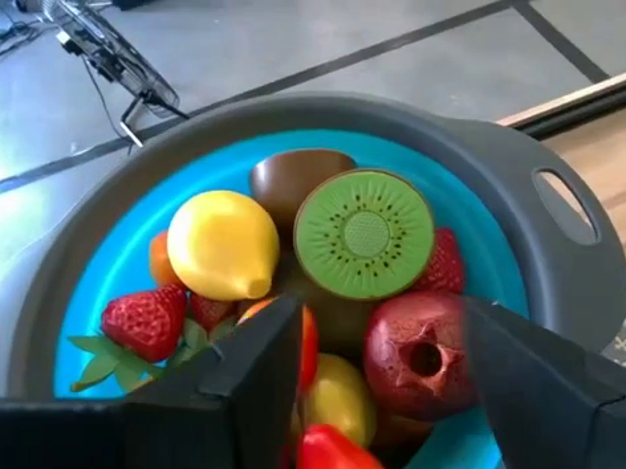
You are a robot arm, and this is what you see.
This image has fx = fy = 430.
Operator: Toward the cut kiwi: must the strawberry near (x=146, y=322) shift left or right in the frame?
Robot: right
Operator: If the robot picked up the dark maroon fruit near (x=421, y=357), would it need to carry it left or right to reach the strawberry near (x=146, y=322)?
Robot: left
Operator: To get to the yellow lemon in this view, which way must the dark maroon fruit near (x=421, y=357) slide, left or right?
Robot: left
